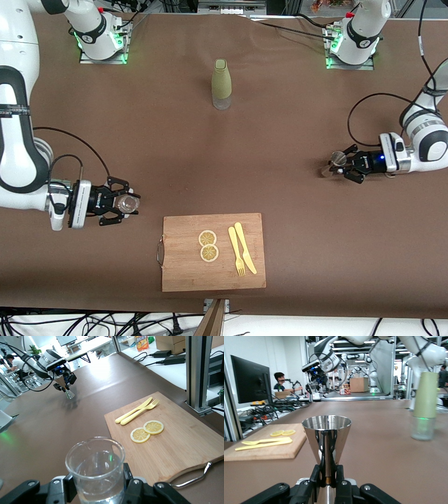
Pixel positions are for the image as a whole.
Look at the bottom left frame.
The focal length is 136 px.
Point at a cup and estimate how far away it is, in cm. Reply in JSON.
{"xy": [95, 467], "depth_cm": 15.5}
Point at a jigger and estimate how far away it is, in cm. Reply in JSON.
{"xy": [69, 393], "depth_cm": 78.6}
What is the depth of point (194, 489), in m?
0.265
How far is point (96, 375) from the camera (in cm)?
104.2
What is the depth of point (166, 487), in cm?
10.7
